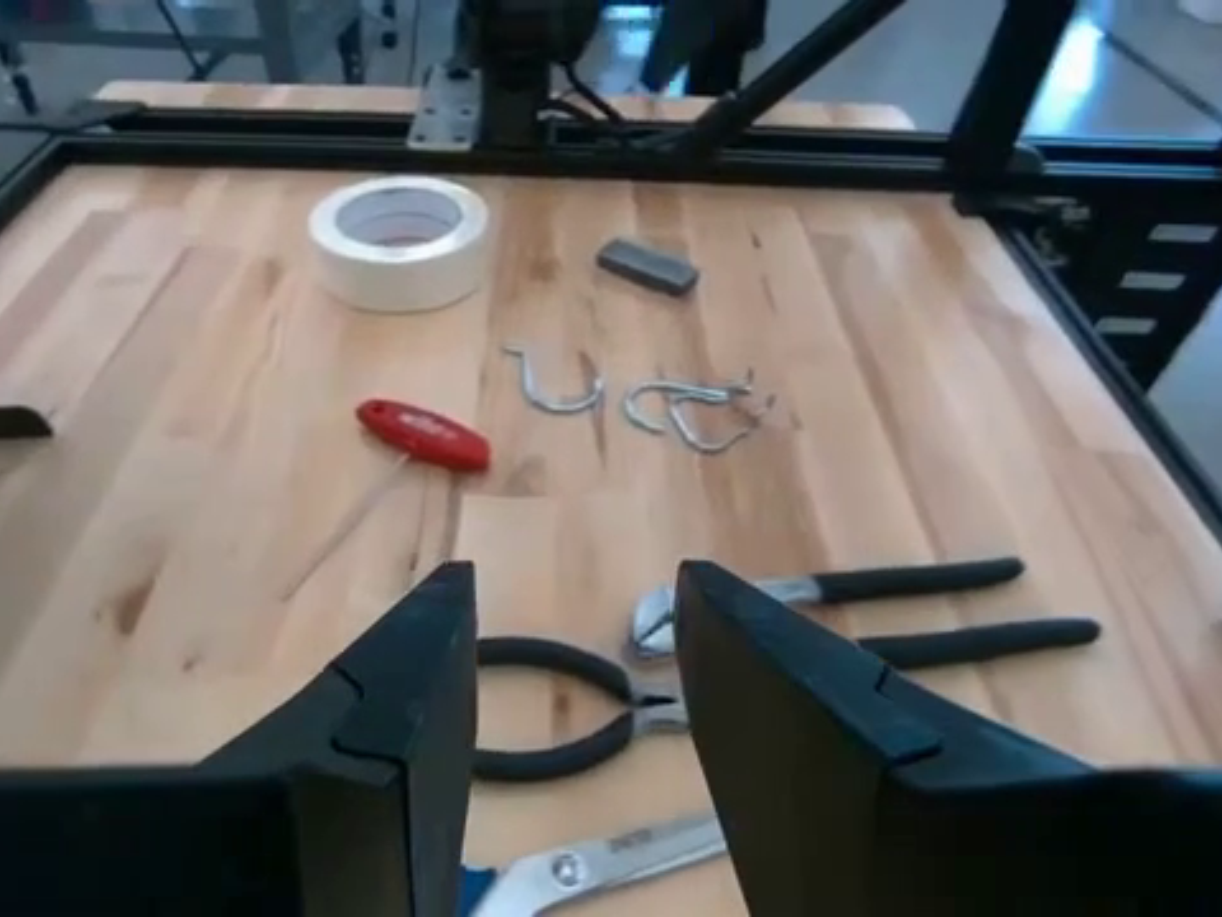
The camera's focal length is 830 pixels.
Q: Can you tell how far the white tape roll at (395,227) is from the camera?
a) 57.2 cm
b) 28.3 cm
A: a) 57.2 cm
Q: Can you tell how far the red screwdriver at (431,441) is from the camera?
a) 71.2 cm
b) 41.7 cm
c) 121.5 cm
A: b) 41.7 cm
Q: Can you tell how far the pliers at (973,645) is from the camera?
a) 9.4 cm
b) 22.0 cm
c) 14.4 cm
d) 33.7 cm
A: d) 33.7 cm
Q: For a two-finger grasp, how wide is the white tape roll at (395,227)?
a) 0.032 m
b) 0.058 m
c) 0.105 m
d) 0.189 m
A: c) 0.105 m
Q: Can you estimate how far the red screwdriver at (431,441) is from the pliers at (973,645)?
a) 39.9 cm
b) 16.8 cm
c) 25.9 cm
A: c) 25.9 cm
